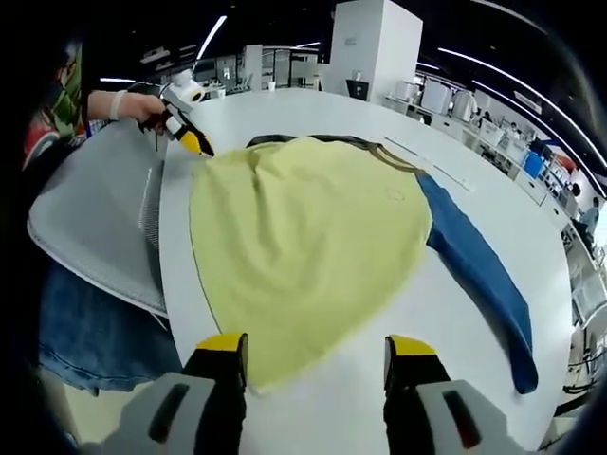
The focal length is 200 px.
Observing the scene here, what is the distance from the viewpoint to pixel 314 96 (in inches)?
41.13

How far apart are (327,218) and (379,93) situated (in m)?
2.954

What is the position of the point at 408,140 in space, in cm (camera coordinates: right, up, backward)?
(29.5, 32.3, -52.0)

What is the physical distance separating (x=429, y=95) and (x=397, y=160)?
2.300 m

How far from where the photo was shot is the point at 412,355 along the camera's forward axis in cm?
7.5

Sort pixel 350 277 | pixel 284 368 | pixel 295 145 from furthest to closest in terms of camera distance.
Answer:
pixel 295 145
pixel 350 277
pixel 284 368

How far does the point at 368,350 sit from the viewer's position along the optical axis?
14.0cm

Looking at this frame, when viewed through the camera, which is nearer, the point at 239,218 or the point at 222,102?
the point at 239,218

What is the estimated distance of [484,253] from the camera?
0.723 feet

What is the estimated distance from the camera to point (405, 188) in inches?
11.94

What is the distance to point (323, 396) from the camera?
0.114 meters

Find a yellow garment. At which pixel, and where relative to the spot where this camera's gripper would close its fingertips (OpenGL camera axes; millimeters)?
(303, 237), offset (-22, 62, -87)

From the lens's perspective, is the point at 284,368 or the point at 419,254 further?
the point at 419,254

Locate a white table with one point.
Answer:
(493, 379)

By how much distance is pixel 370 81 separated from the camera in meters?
1.985

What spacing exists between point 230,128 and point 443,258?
2.023 ft

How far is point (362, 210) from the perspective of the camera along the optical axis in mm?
252

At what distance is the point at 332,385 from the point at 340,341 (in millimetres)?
36

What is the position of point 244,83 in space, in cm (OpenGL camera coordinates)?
(-191.0, 437.9, -395.6)
